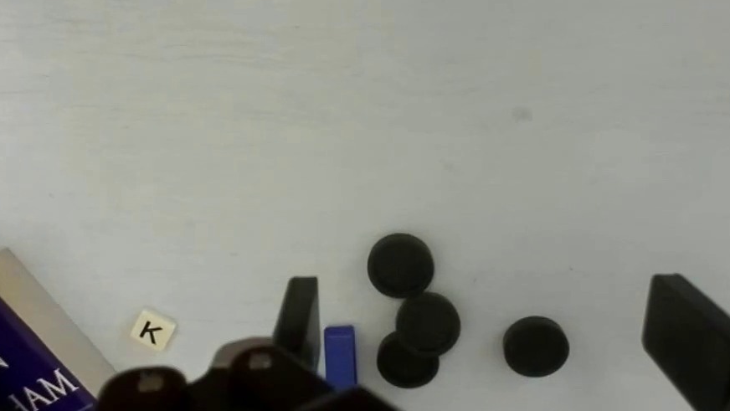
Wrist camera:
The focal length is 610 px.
(1) How far do you reckon the spot at pixel <434, 144> is from the spot at pixel <148, 131>, in meters? Leave out the unit.
Solution: 0.129
(2) how far away is the spot at pixel <130, 348> from the camera in this shot
Measure in meters. Leave out the unit.
Solution: 0.321
(3) From where this photo was taken, how far away is the spot at pixel <434, 144>, in meters? Leave out the unit.
Solution: 0.271
(4) Give me the range from the camera to the spot at pixel <241, 113>. Measure in meters. Leave out the unit.
Solution: 0.273
(5) How far off is the spot at pixel <7, 238> from whoever took this picture, in meters? Leave out the unit.
Solution: 0.305
